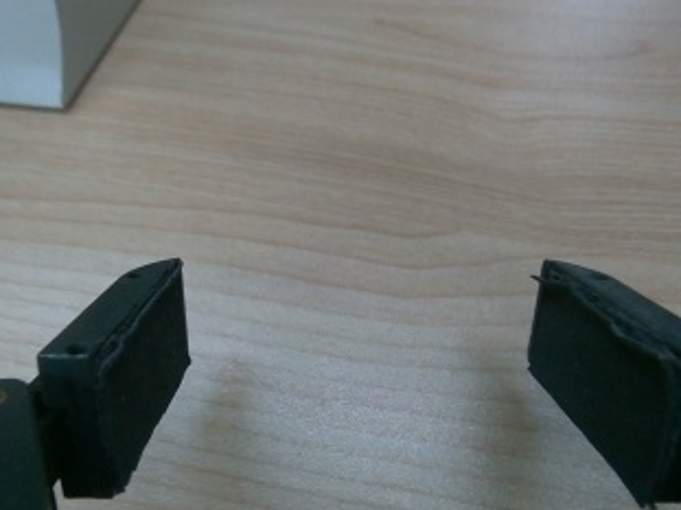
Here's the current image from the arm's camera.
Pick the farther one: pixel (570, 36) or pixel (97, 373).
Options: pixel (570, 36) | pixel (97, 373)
pixel (570, 36)

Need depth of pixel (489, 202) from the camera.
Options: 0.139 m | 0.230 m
0.139 m

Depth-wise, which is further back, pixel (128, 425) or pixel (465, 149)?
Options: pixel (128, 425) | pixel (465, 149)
pixel (465, 149)

